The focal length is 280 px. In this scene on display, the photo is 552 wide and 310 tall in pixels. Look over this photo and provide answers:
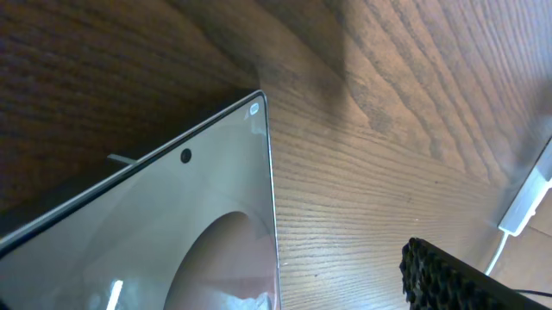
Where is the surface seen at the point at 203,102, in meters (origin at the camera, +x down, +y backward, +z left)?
(-0.017, -0.087, 0.023)

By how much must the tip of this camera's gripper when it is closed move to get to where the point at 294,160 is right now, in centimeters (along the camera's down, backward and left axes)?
(-3.1, -2.7, -0.8)

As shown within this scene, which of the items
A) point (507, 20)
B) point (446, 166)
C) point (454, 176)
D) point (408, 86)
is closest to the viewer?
point (408, 86)

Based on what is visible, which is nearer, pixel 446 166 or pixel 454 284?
pixel 454 284

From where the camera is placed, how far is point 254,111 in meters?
0.10

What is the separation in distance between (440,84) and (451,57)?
17 millimetres

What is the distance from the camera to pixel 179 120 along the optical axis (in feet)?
0.28

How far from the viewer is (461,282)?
0.07 m

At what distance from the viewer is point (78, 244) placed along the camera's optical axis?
6.3 cm

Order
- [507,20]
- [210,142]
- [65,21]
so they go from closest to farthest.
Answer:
1. [65,21]
2. [210,142]
3. [507,20]

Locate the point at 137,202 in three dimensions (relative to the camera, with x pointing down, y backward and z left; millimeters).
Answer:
(12, -72, 36)

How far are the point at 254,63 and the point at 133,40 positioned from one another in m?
0.04

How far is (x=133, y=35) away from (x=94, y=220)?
0.05 m

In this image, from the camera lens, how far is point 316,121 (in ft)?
0.40

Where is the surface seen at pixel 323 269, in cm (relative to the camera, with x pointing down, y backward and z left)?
(7.2, -17.5, -2.8)

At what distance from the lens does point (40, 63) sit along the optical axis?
2.43 inches

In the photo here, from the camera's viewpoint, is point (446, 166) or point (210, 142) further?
point (446, 166)

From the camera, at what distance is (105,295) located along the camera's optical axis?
0.234 feet

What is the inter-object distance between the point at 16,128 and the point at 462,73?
0.22m

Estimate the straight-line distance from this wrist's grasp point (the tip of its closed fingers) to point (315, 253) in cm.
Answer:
7.5

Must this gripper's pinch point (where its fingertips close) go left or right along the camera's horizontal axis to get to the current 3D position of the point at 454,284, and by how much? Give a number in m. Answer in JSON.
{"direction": "right", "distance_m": 0.048}

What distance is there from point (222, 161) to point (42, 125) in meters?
0.04

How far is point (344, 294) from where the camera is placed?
0.694 feet

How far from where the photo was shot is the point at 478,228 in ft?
1.32

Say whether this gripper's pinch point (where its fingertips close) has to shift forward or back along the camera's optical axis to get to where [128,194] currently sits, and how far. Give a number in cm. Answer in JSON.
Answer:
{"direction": "back", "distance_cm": 2.6}

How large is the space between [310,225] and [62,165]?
111 millimetres

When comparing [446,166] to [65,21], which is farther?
[446,166]
